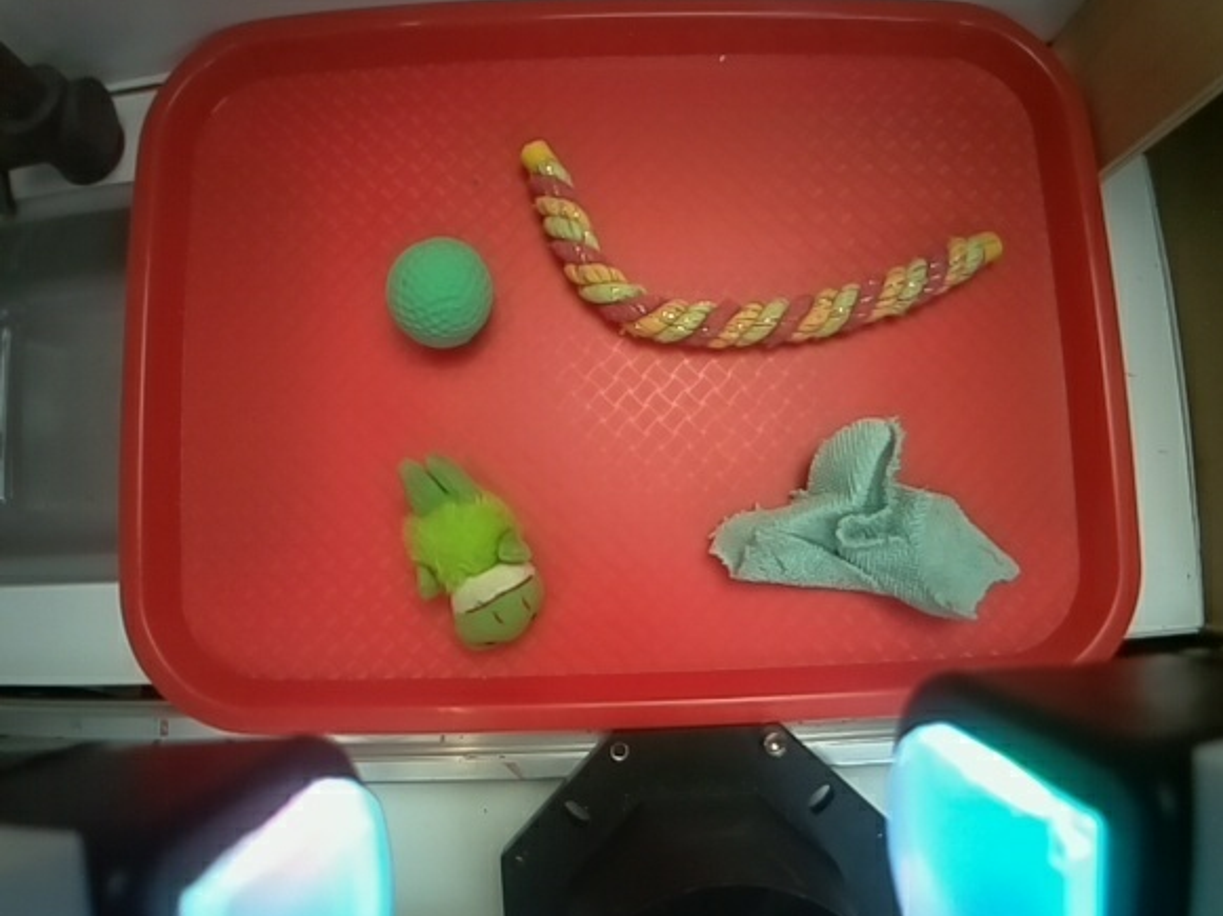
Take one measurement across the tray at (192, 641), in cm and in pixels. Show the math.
True size ≈ 40.1 cm
Edges: (123, 383), (1116, 343)
Size in the image = √((1116 − 123)² + (383 − 343)²) = 994 px
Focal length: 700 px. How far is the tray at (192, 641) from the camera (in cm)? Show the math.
Distance from the camera = focal length × true size / size in the image = 700 × 40.1 / 994 = 28.2 cm
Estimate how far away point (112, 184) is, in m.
0.292
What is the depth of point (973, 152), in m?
0.289
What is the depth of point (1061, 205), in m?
0.282
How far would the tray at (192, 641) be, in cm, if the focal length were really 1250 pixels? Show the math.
Distance from the camera = focal length × true size / size in the image = 1250 × 40.1 / 994 = 50.4 cm
